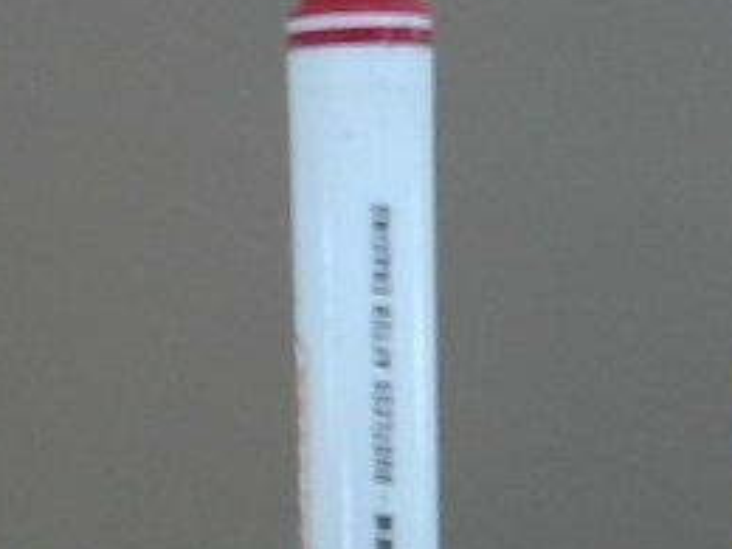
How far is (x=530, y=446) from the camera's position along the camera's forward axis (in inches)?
12.56

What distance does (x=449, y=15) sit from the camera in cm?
31.5

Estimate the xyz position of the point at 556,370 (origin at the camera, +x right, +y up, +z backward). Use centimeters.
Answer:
(4.6, -2.3, -32.0)

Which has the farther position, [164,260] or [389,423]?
[164,260]

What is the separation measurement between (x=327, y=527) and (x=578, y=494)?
211 mm

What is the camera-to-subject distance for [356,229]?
11.5cm

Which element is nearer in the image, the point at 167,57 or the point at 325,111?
the point at 325,111

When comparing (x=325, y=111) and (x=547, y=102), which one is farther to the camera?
(x=547, y=102)

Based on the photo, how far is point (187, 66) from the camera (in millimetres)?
308

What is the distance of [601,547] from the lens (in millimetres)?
321

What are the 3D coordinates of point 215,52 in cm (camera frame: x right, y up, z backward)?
(-3.6, 5.3, -30.9)

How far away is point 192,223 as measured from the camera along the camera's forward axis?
309mm

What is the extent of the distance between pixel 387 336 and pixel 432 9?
0.212 m

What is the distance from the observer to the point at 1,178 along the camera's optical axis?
0.996 feet

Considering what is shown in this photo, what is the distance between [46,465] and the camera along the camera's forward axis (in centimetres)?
30.6

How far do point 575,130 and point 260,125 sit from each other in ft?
0.250

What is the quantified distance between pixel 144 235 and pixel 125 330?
2.3 cm

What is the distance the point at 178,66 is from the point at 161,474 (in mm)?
97

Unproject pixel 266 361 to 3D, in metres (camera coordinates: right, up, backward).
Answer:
(-0.024, -0.021, -0.312)

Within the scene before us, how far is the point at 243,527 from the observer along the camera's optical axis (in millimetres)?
311

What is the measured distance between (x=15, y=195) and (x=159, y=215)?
34 millimetres
